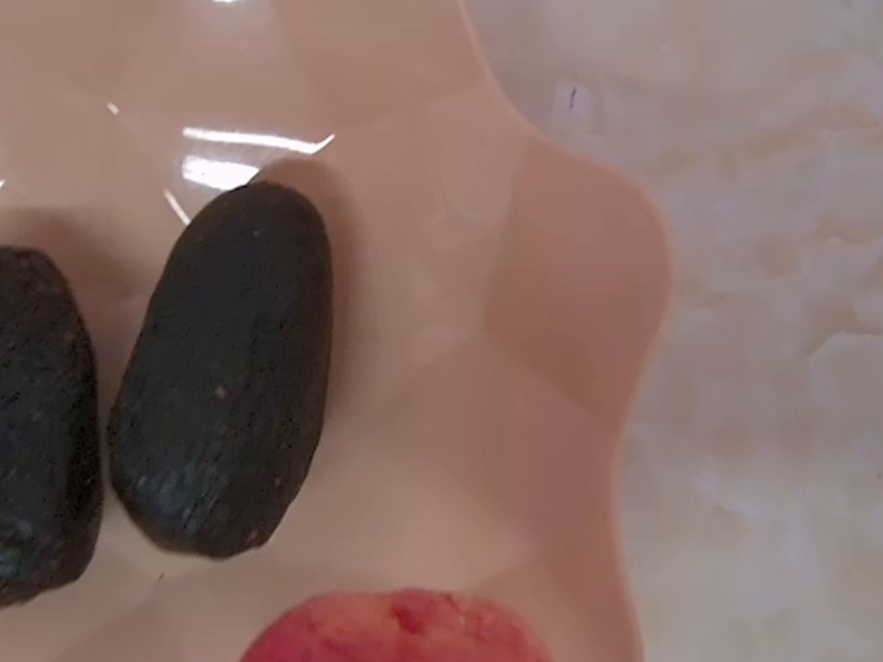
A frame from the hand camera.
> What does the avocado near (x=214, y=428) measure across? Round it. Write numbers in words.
five centimetres
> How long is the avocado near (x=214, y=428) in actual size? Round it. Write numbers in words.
nine centimetres
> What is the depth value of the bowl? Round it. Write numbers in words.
twenty-three centimetres
